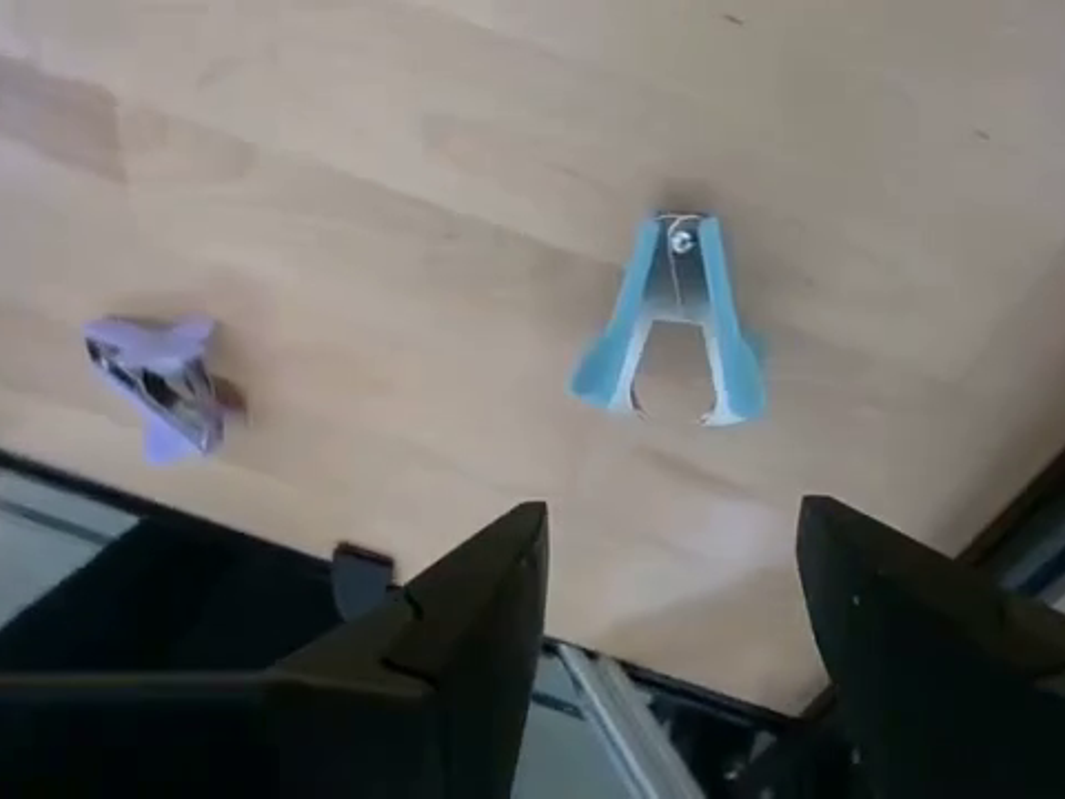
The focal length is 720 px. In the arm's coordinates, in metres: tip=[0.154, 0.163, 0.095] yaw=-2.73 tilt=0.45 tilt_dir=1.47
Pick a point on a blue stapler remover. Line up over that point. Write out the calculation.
Blue stapler remover: at (722, 302)
Spot straight below the gripper: (736, 215)
Gap right in the picture ~ 0.001 m
Gap up in the picture ~ -0.013 m
Picture right, in the arm's axes = (cos(yaw), sin(yaw)) = (cos(-2.73), sin(-2.73)) = (-0.916, -0.400)
Picture up, in the arm's axes = (-sin(yaw), cos(yaw)) = (0.400, -0.916)
Move = gap right * picture right + gap up * picture up = 0.001 * (-0.916, -0.400) + (-0.013) * (0.400, -0.916) = (-0.006, 0.012) m
Goal = tip + move = (0.154, 0.163) + (-0.006, 0.012) = (0.148, 0.175) m
Length of the move = sqrt((-0.006)**2 + 0.012**2) = 0.013 m
Lined up before moving (within 0.02 m)? 0.013 < 0.02, so yes
